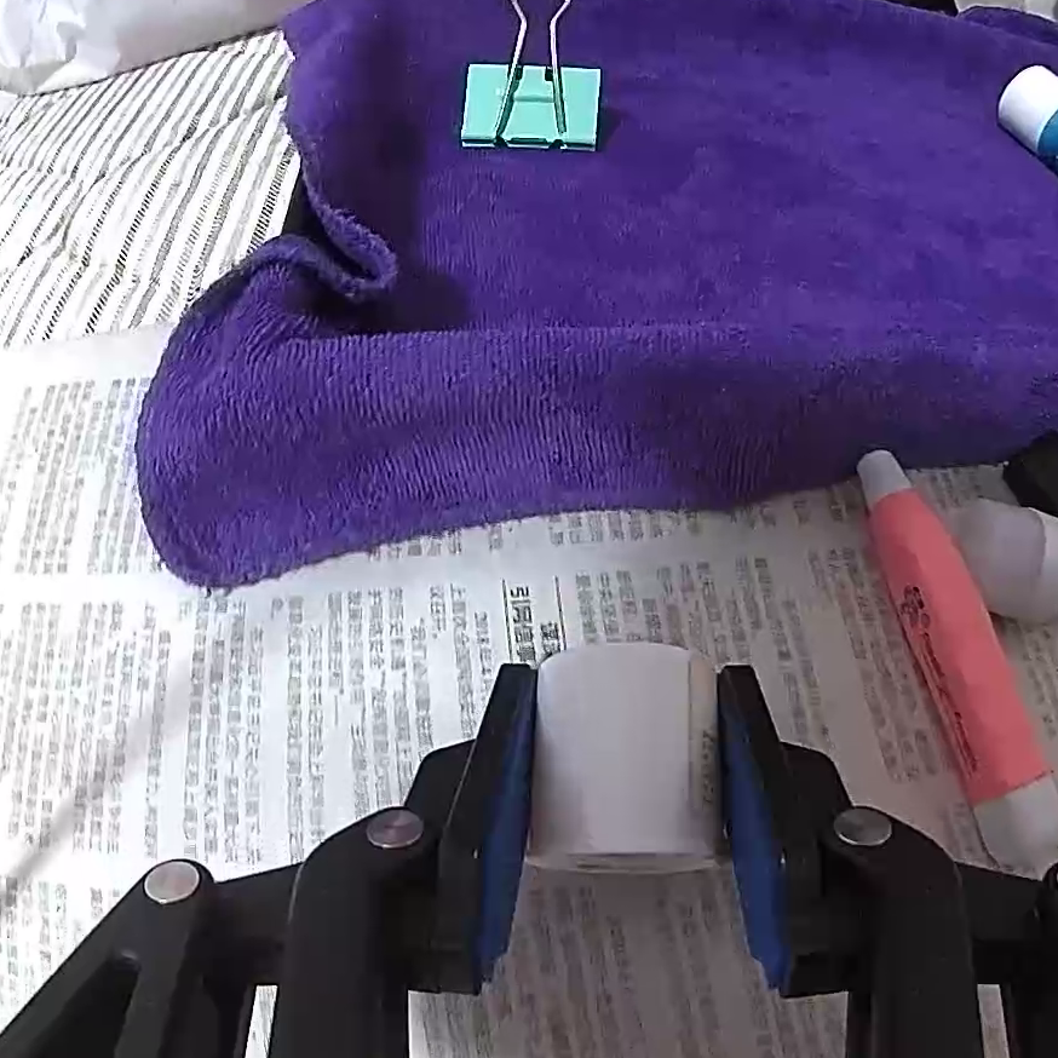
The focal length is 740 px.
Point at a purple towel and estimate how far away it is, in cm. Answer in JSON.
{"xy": [709, 240], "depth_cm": 19.2}
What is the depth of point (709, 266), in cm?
18.5
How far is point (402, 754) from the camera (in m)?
0.120
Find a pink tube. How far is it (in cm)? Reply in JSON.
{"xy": [958, 663], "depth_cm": 12.5}
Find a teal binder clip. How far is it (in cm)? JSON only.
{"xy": [534, 103], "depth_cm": 20.1}
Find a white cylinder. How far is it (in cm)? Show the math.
Location: (619, 766)
Edge pixels: (535, 754), (714, 758)
Apparent size = √((714 − 535)² + (758 − 754)²) = 179 px
Physical size ≈ 2.5 cm
Depth = focal length × physical size / apparent size = 740 × 2.5 / 179 = 10.3 cm
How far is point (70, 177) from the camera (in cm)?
20.0
